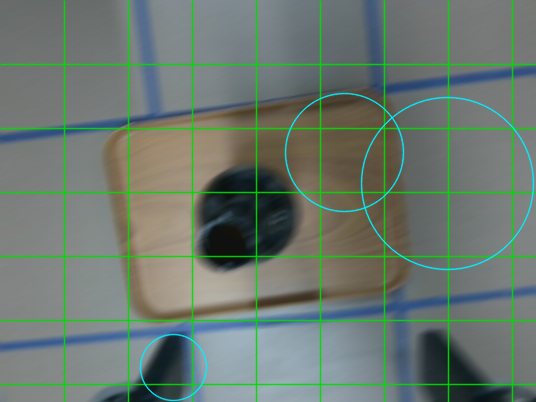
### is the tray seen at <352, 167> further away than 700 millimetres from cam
Nope.

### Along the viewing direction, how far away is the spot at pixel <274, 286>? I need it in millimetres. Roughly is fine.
About 440 millimetres.

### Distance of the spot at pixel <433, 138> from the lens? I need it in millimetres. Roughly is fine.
About 423 millimetres.

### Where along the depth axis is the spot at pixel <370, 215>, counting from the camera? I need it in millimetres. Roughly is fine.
About 429 millimetres.

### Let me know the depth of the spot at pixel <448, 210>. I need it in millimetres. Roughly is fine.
About 430 millimetres.

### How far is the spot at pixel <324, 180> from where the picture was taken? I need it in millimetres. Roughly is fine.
About 427 millimetres.

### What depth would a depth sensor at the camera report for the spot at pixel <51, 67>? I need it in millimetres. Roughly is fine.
About 424 millimetres.

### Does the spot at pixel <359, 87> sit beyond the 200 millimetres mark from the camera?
Yep.

